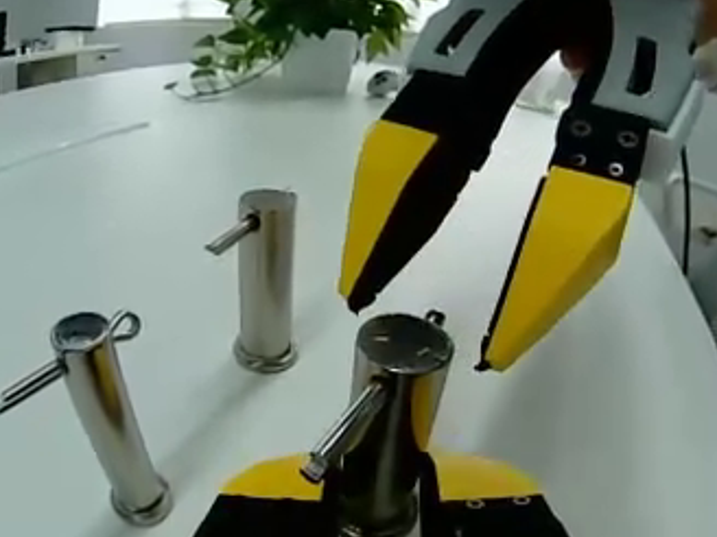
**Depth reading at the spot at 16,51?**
247.8 cm

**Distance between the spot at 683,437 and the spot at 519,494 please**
12.7 cm

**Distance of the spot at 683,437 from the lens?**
15.0 cm

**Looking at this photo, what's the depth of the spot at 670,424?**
15.8 cm

